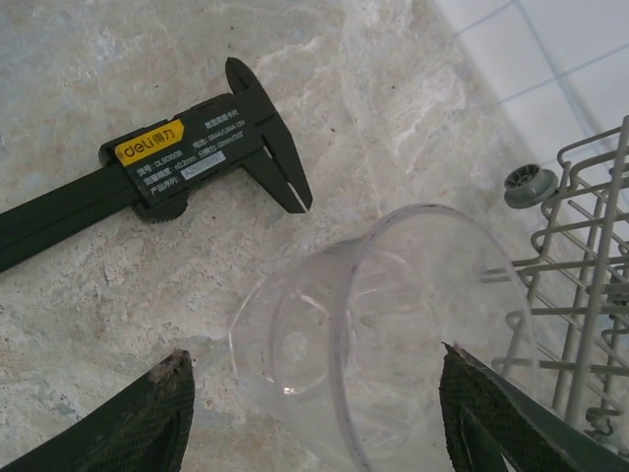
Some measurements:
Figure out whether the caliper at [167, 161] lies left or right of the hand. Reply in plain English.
Relative to my fingers, the caliper at [167, 161] is on my left.
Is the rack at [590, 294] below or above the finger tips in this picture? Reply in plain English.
The rack at [590, 294] appears above the finger tips in the picture.
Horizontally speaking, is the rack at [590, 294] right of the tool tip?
Yes
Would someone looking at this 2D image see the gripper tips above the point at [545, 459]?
Yes.
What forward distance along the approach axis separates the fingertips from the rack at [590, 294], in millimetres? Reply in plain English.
Measured along the approach axis, the fingertips are short of the rack at [590, 294] by 75 mm.
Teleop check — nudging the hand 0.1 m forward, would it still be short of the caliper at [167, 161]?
No
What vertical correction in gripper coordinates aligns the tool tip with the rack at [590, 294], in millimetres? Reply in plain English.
For the arm to point straight at the rack at [590, 294], its up/down shift in the gripper frame is 31 mm down.
